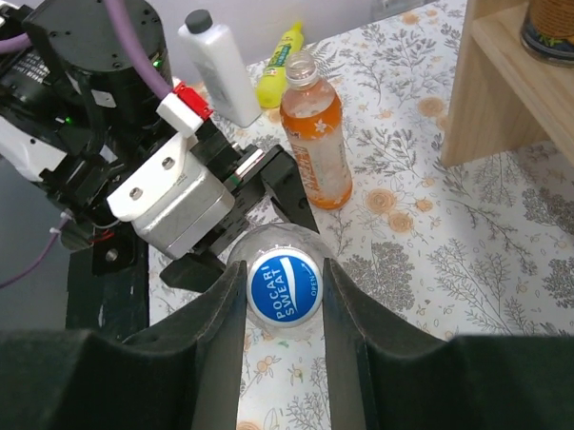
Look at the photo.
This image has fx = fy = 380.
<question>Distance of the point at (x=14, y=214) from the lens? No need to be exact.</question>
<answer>The depth is 65 centimetres.</answer>
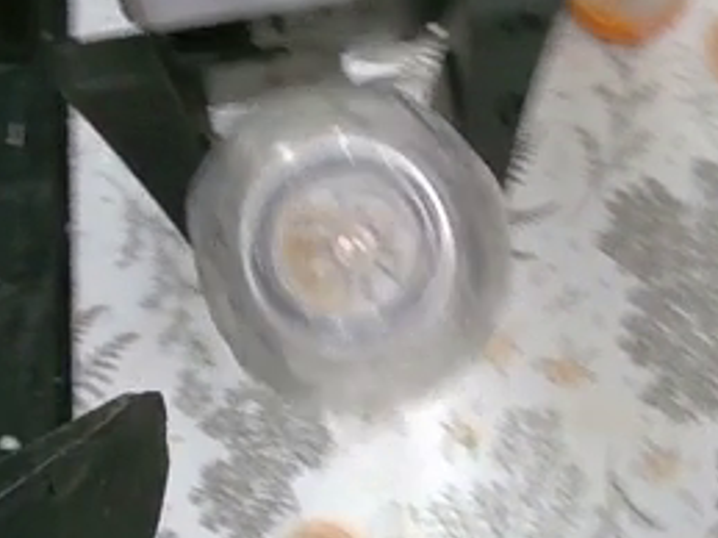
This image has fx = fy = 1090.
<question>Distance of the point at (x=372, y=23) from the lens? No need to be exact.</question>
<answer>The depth is 24 centimetres.</answer>
